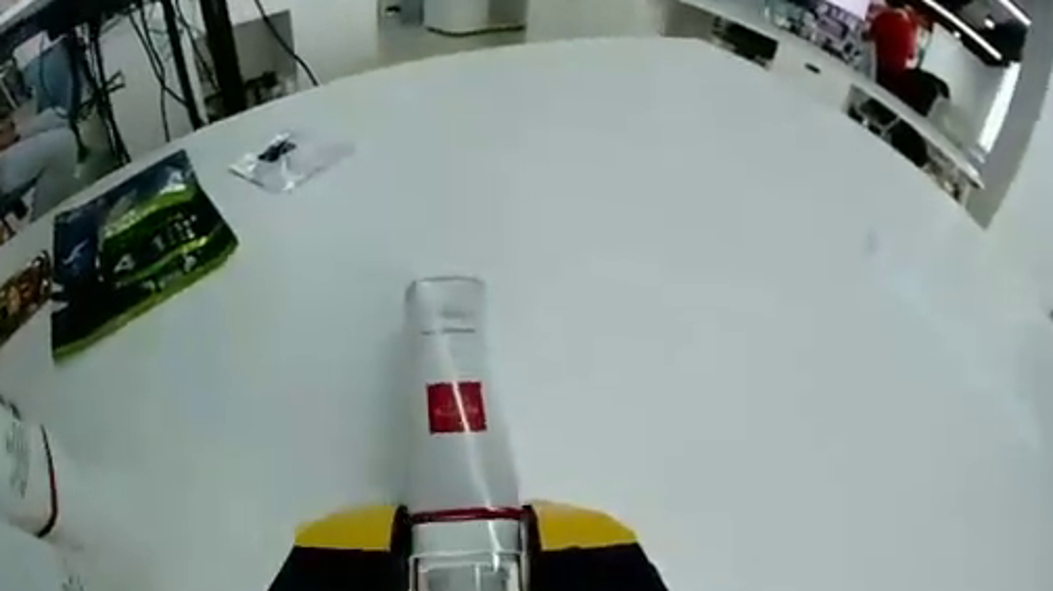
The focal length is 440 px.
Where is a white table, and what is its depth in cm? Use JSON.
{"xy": [736, 239], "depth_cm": 22.1}
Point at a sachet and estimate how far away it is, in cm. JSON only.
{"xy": [287, 155], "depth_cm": 26.2}
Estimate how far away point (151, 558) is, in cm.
10.1
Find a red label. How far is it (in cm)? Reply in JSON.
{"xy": [458, 416], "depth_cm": 11.4}
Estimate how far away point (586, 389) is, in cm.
15.4
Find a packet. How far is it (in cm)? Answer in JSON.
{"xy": [141, 249], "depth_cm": 19.6}
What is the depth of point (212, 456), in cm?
13.0
